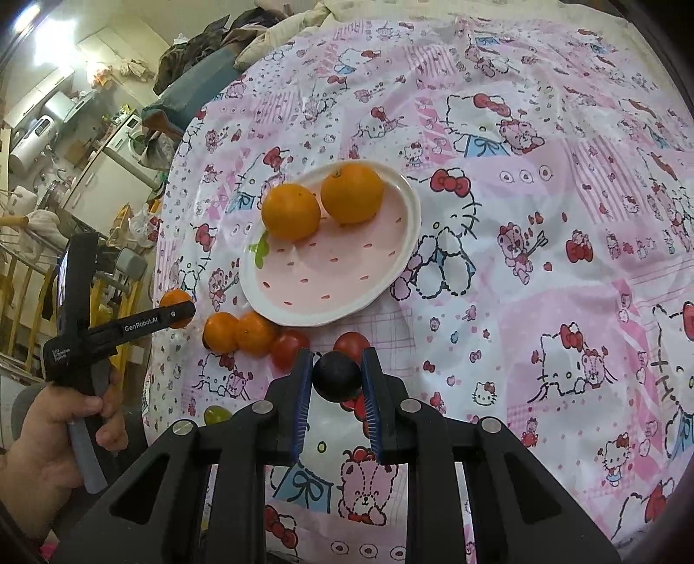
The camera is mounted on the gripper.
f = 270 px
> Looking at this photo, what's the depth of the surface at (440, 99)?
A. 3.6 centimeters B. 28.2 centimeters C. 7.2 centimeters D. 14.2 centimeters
B. 28.2 centimeters
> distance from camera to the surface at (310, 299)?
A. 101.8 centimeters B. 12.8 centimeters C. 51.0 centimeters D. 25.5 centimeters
D. 25.5 centimeters
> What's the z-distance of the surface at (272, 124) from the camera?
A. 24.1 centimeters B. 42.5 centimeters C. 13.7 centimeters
B. 42.5 centimeters
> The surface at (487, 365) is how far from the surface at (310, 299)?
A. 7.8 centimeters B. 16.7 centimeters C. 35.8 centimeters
B. 16.7 centimeters
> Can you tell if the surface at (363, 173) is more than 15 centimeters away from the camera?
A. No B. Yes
B. Yes
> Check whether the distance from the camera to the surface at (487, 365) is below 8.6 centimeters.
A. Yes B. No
B. No
